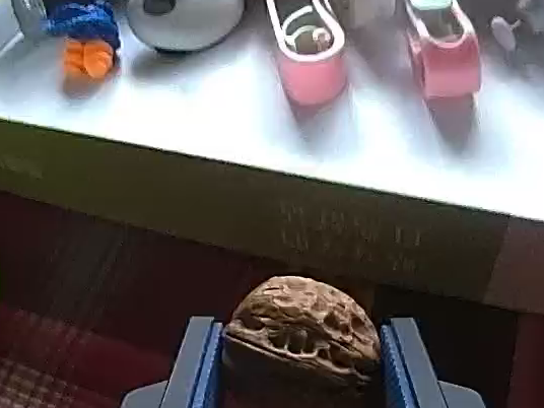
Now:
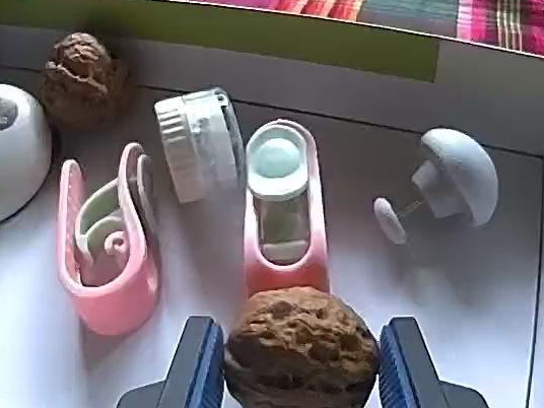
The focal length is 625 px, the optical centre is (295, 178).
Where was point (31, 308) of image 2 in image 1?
[244, 95]
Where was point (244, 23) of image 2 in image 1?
out of view
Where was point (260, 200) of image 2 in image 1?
[421, 12]
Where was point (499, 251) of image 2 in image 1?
out of view
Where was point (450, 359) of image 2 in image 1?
out of view
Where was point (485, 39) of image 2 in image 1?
out of view
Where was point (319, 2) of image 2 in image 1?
out of view
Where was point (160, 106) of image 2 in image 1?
out of view
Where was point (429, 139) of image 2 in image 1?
out of view
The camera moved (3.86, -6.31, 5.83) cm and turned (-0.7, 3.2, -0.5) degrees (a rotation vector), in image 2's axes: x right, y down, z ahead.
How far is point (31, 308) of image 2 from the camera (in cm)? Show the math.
Same point in image 1: (244, 95)
Lens distortion: too large to triangulate
Estimated depth ≈ 14.5 cm
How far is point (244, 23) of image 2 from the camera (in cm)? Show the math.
Same point in image 1: out of view, so can't triangulate
Estimated depth ≈ 16.8 cm
